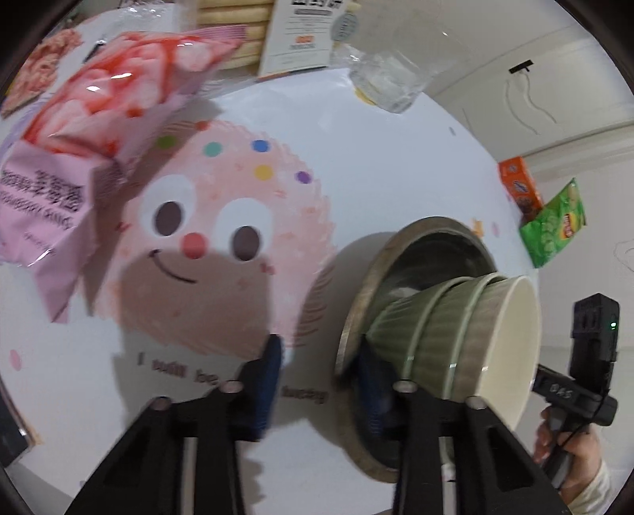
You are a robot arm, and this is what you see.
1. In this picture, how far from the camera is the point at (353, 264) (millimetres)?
172 millimetres
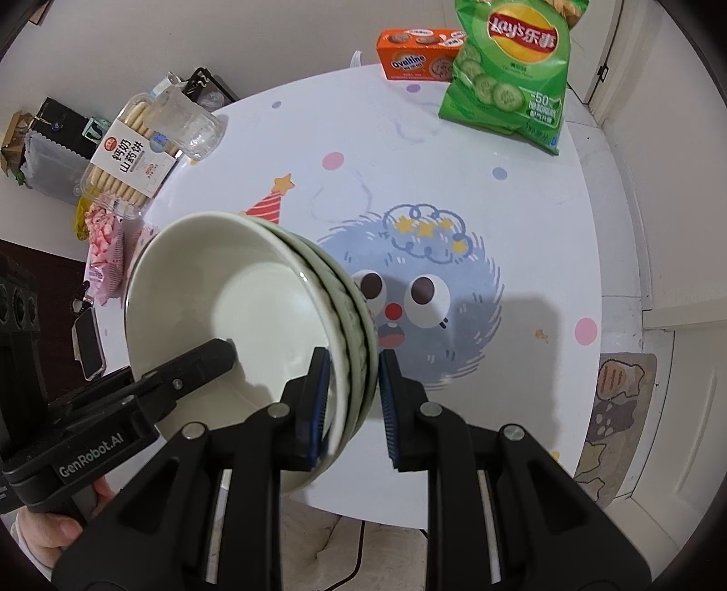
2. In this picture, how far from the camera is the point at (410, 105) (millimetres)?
263 millimetres
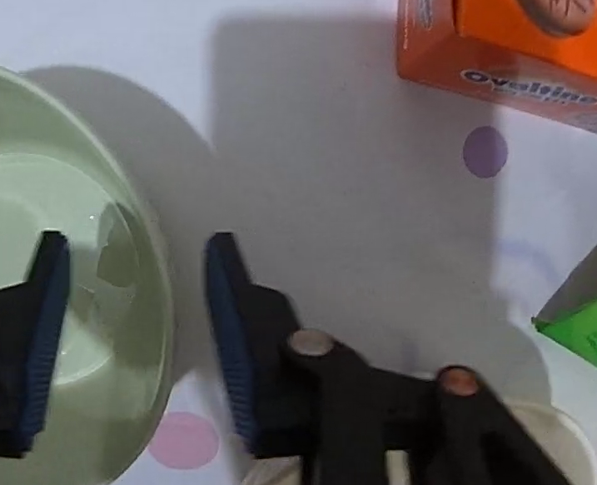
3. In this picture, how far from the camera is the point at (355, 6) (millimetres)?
151 millimetres
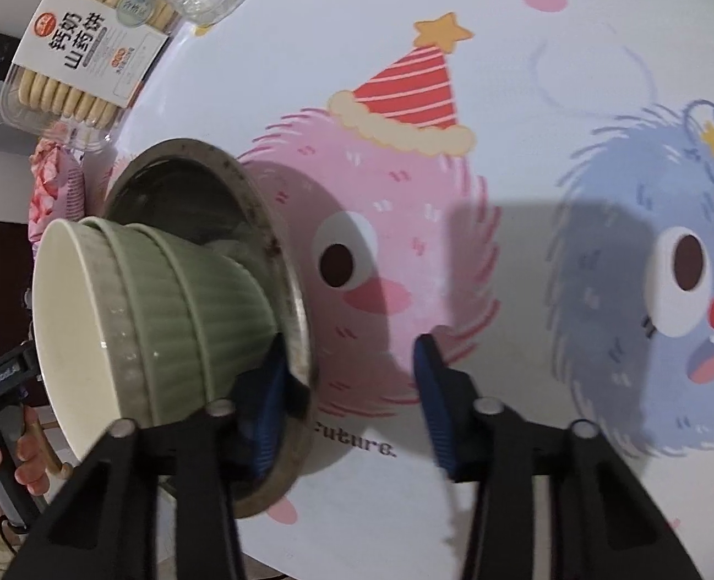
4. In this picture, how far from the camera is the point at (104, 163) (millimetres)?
265 millimetres
